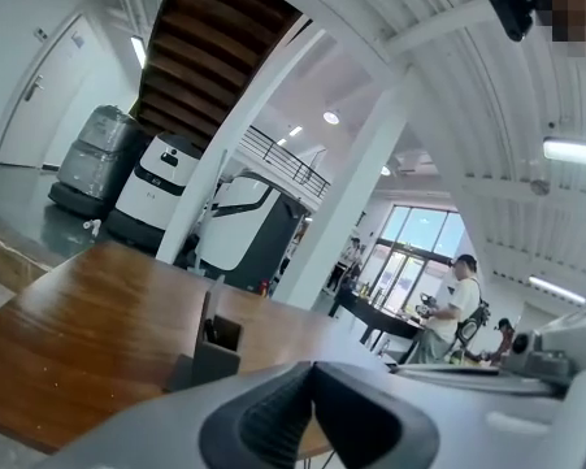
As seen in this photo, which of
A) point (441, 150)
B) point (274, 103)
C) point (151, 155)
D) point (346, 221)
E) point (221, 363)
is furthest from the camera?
point (274, 103)

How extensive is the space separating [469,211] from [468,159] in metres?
0.96

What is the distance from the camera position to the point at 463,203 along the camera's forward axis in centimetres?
225.2

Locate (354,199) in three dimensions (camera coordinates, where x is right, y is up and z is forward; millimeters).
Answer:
(408, 244, 1294)

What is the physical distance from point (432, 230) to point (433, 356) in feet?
19.46

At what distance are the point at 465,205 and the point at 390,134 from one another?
1989mm

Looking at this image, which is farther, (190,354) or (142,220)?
(142,220)

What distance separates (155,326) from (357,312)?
4.476ft

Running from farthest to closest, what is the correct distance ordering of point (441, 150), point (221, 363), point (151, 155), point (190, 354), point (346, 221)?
point (441, 150) > point (151, 155) > point (346, 221) > point (190, 354) > point (221, 363)

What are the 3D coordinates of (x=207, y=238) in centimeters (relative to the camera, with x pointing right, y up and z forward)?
(-65.0, -1.9, 143.8)

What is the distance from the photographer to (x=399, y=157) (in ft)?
19.69

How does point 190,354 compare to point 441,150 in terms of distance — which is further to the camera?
point 441,150

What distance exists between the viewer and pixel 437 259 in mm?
5273

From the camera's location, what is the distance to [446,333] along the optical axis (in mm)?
1280

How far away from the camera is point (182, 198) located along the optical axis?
1096 mm

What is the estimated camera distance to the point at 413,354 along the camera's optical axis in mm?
1405

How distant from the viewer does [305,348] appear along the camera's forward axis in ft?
1.53

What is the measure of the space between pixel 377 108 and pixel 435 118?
711mm

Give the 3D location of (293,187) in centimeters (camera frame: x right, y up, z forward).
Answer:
(-0.7, 163.4, 684.4)

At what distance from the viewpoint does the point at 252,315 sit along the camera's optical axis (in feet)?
1.74

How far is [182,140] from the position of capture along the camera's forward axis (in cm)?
156.9

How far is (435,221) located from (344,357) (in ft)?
23.77

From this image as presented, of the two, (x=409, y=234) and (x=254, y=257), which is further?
(x=409, y=234)
